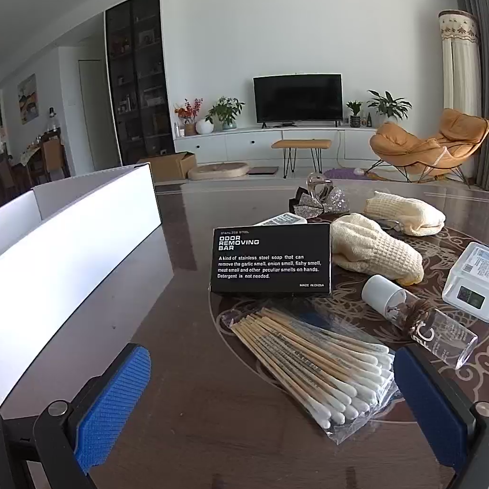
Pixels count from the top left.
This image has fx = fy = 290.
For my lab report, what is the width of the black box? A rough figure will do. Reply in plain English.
Close to 2 inches.

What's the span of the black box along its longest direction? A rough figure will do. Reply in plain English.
Approximately 4 inches.

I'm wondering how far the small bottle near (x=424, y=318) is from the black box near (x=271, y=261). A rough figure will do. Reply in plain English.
roughly 5 inches

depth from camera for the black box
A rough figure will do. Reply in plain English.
The black box sits about 9 inches away.

